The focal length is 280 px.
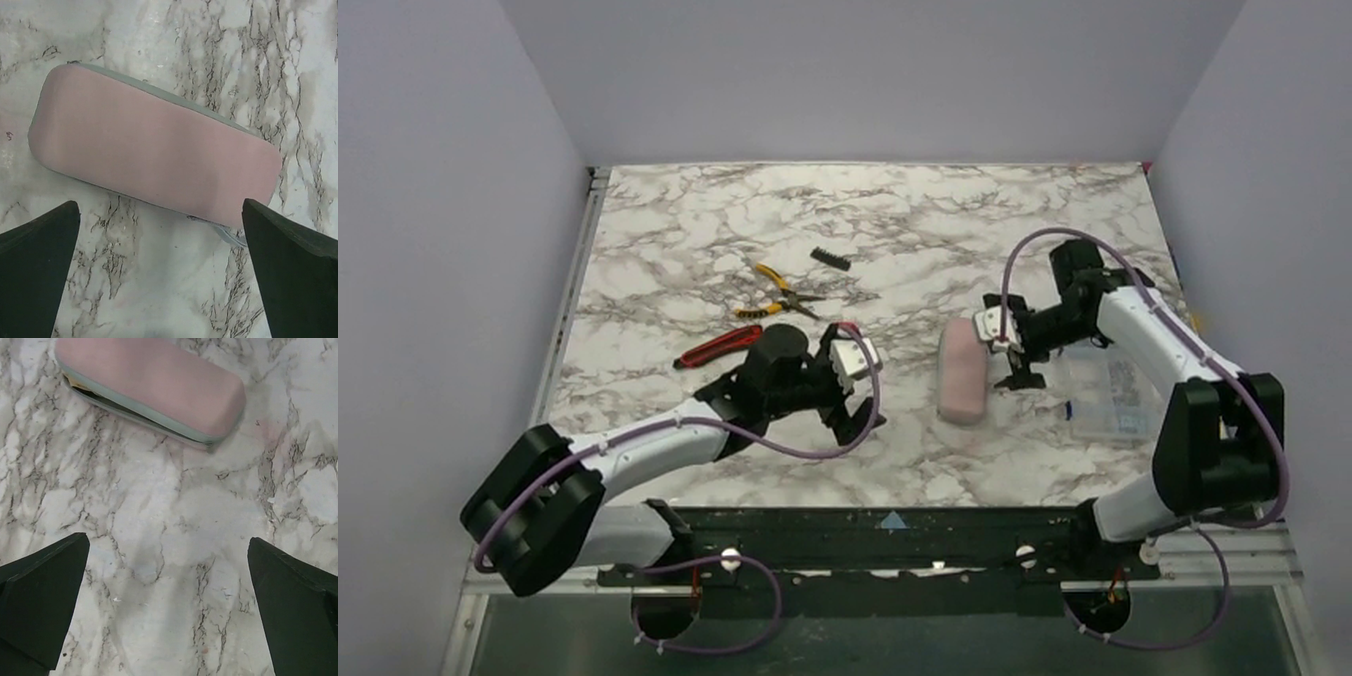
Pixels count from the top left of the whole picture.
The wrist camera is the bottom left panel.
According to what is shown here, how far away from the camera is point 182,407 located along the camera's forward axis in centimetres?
23.1

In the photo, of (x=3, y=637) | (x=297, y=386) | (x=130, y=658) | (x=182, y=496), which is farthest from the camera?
(x=297, y=386)

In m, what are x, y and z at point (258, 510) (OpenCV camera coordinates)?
(0.083, 0.003, 0.253)

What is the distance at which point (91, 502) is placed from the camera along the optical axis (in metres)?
0.260

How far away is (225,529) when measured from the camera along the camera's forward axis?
9.80 inches

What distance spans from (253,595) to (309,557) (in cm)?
6.2

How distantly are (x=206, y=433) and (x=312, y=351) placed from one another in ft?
0.606

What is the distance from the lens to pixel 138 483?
0.867 feet

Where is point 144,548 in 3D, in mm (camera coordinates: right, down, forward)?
(-22, 37, 246)

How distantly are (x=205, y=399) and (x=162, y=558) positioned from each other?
5.60 inches

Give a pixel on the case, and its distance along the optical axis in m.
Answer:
(154, 387), 0.233 m

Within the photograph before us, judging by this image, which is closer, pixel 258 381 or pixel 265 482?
pixel 265 482

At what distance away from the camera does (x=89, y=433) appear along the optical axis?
28.2 cm

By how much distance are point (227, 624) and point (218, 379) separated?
210mm

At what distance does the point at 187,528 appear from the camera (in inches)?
9.85

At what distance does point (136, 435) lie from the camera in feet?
0.917

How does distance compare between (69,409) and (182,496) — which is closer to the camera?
(182,496)

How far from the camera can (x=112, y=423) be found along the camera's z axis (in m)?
0.284
